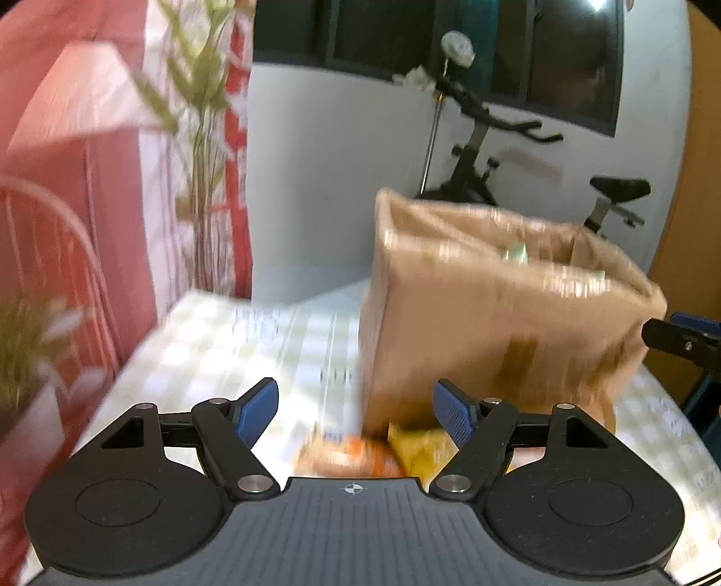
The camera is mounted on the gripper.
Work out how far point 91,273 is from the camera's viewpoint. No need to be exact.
33 centimeters

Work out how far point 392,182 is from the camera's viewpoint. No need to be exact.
150 centimeters

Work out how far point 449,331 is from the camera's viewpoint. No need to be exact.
24 centimeters

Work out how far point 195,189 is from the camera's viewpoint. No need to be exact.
54 centimeters

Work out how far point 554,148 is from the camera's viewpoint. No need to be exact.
114 centimeters

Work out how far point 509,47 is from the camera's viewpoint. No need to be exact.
121 centimeters

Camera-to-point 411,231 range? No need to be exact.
39 centimeters

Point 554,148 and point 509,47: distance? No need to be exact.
66 centimeters

